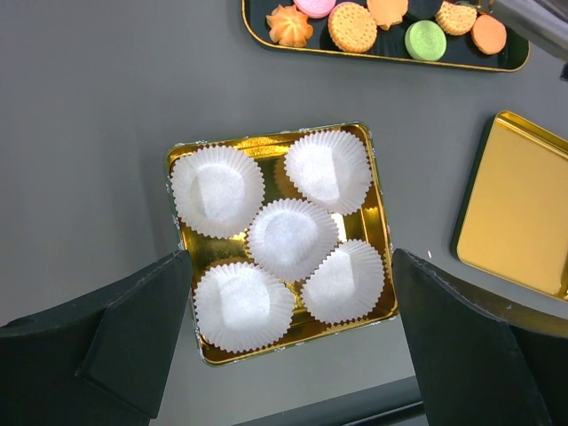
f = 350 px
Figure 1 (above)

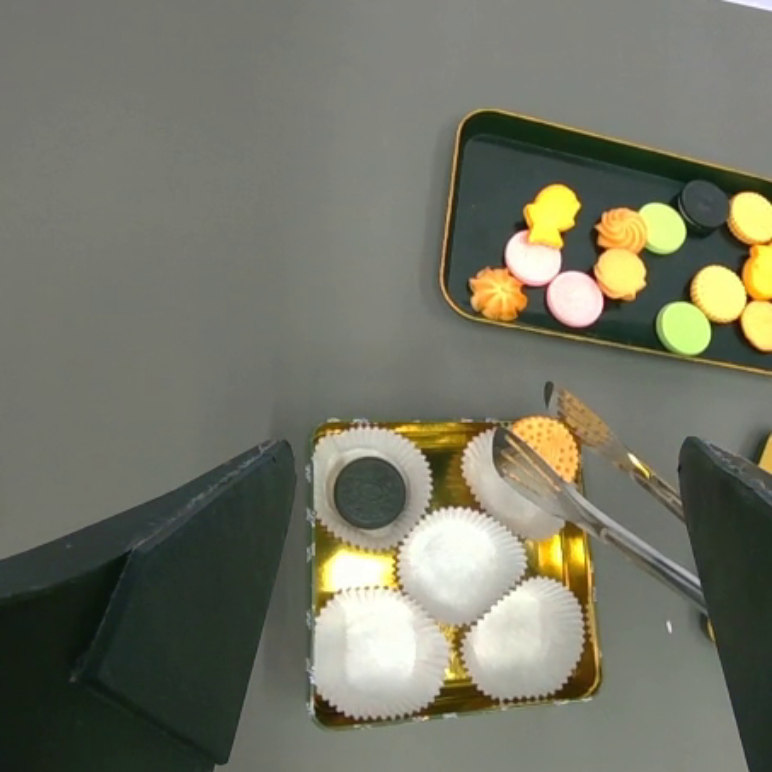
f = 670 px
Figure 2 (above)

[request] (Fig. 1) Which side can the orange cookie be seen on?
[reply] right
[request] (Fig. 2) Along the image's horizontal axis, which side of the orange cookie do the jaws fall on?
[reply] left
